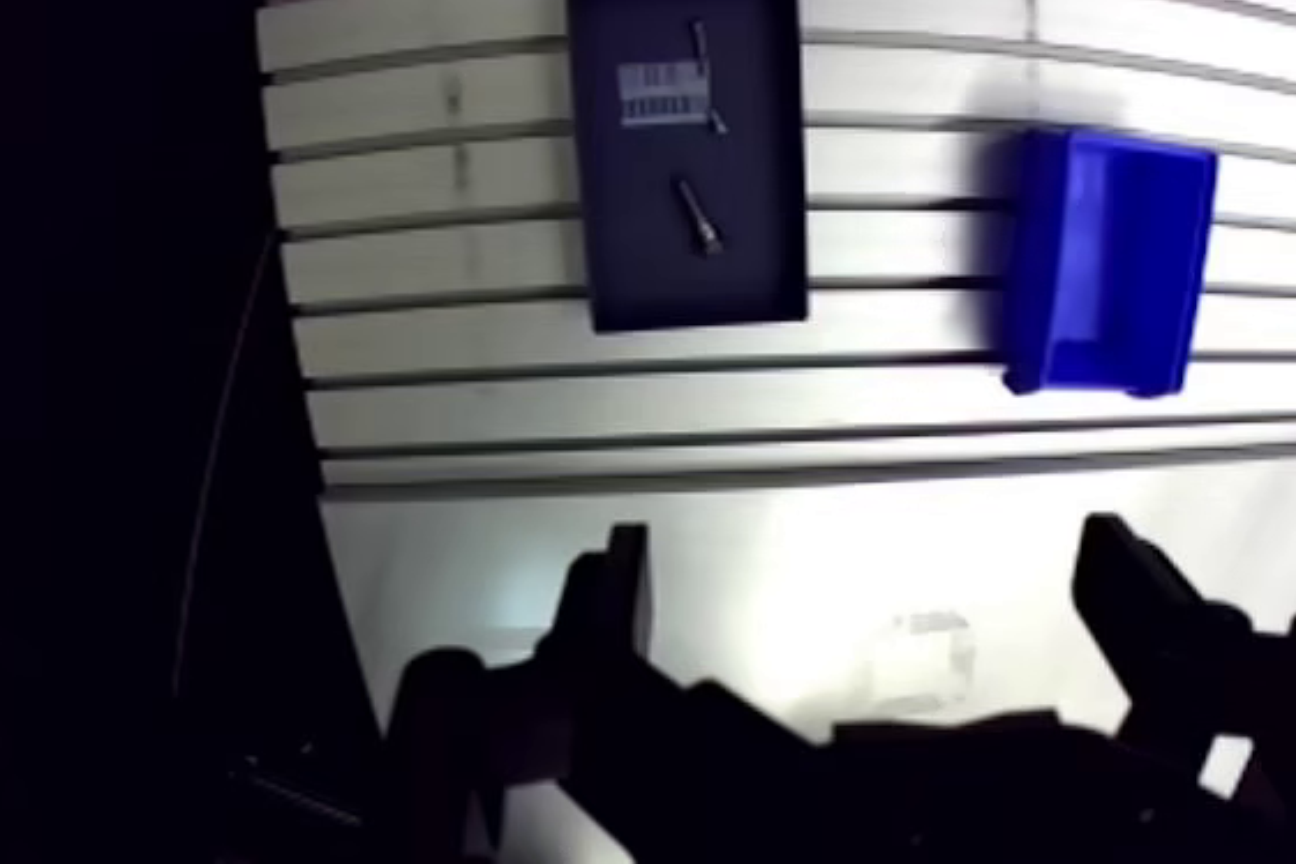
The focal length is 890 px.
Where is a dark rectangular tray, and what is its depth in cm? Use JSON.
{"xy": [659, 276], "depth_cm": 51.8}
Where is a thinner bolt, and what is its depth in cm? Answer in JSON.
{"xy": [703, 42], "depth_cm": 46.4}
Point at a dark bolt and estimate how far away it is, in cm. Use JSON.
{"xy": [698, 213], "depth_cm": 49.5}
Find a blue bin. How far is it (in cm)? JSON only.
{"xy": [1098, 259], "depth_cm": 53.0}
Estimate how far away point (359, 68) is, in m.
0.47
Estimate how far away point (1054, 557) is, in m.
0.61
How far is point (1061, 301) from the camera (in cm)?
54.0
